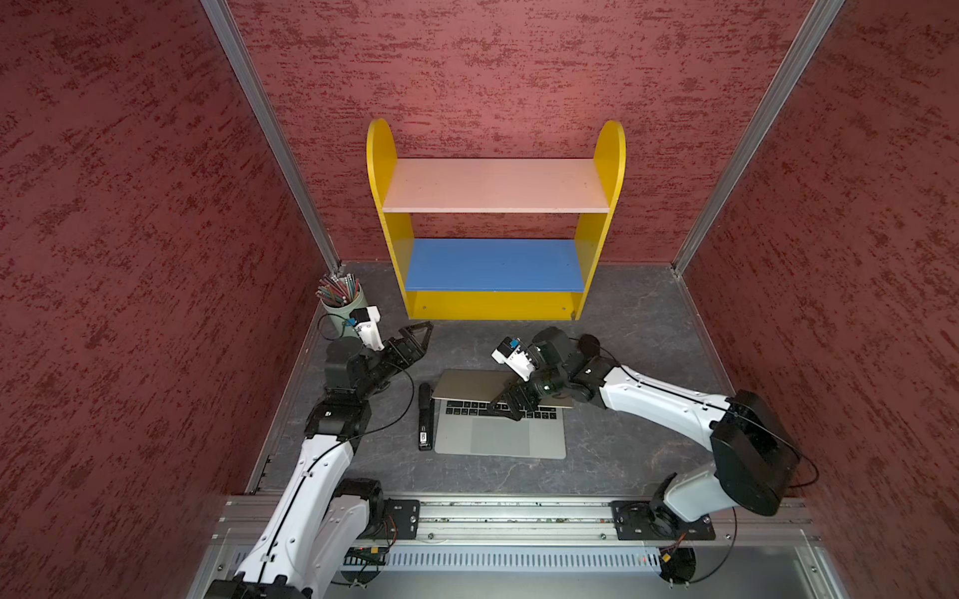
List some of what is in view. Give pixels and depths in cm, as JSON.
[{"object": "coloured pencils bundle", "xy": [339, 290], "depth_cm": 98.5}]
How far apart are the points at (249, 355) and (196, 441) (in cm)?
20.6
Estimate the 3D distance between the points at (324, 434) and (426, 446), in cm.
33.5
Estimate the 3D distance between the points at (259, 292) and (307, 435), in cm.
50.7
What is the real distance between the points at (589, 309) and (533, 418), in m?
0.403
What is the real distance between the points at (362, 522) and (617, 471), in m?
0.547
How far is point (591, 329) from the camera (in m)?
1.075
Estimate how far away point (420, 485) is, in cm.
80.0
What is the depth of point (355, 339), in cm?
60.1
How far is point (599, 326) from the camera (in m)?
1.076
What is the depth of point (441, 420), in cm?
89.2
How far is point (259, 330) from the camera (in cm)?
86.6
